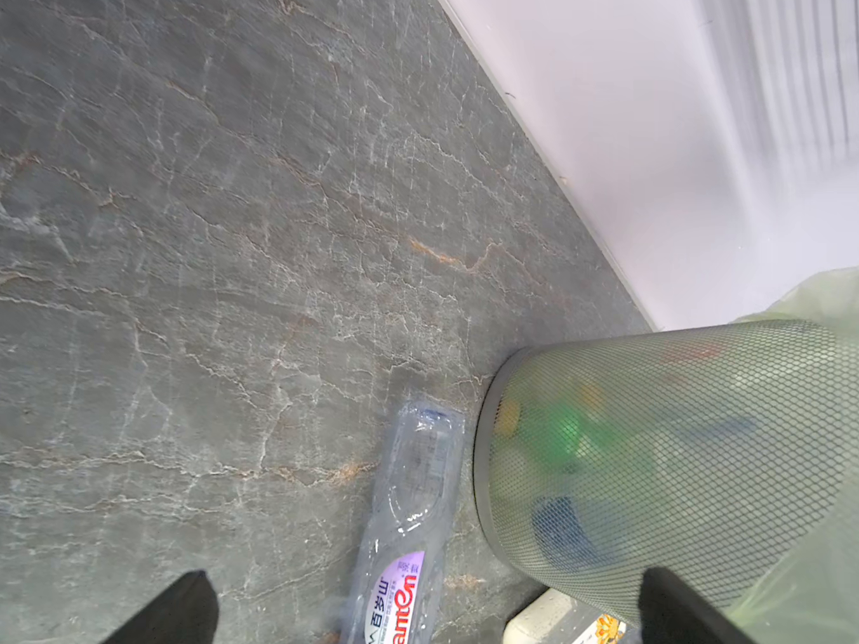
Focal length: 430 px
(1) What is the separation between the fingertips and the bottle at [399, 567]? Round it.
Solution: I estimate 18 cm.
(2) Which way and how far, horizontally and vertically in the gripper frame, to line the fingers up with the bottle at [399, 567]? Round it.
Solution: Shift 1 cm left and 13 cm down.
